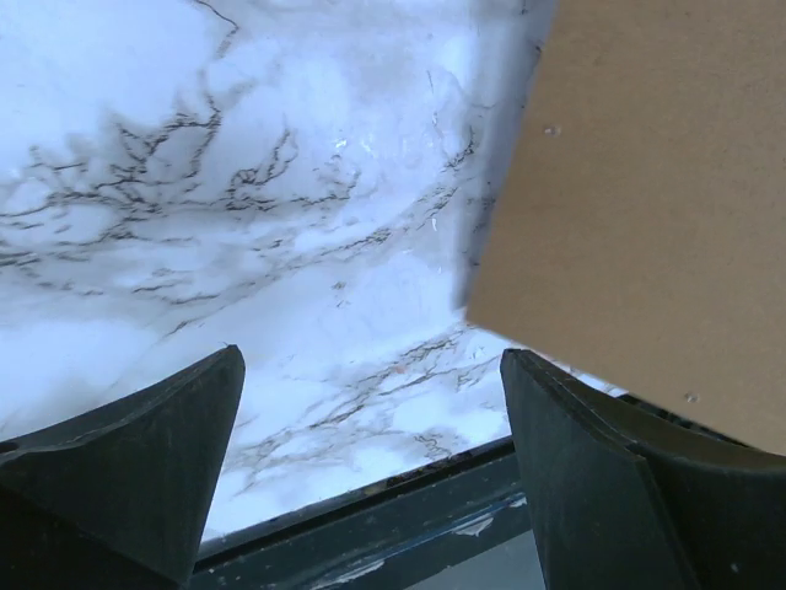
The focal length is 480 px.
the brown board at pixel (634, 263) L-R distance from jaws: Right by 101 mm
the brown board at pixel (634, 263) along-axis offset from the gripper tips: 53 mm
